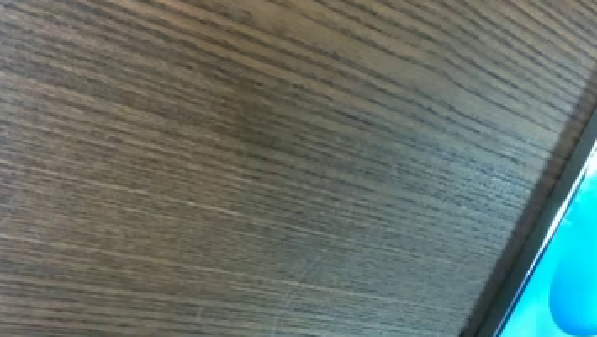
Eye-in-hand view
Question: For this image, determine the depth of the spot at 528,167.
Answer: Approximately 14.9 cm.

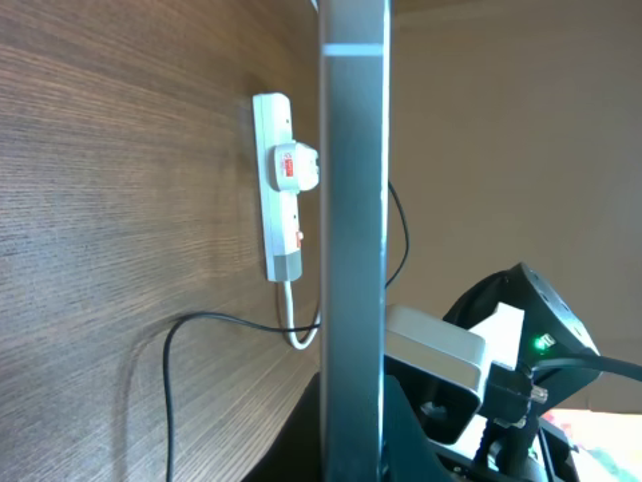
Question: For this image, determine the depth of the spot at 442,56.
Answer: Approximately 75.7 cm.

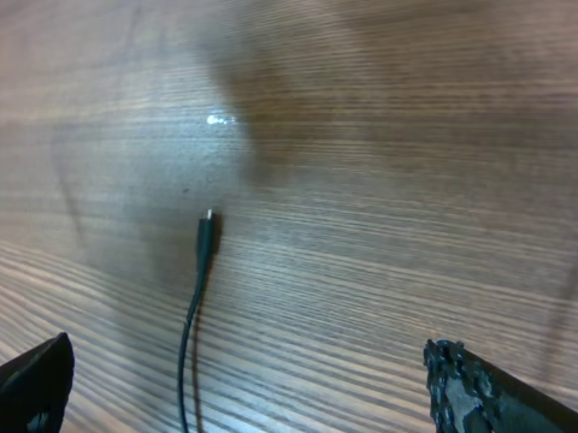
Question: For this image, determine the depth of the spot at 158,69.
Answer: Approximately 29.3 cm.

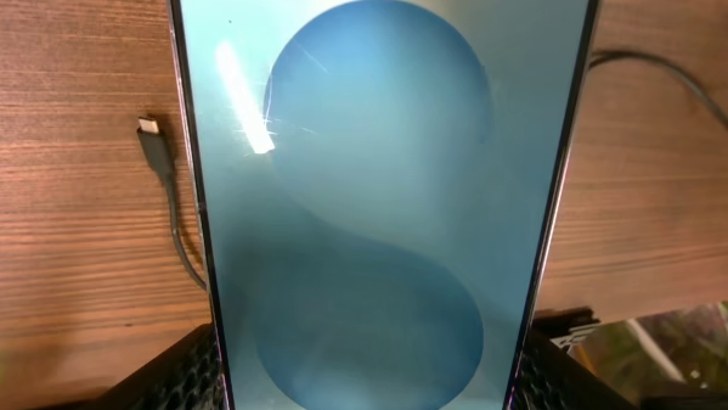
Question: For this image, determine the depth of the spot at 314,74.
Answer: Approximately 6.7 cm.

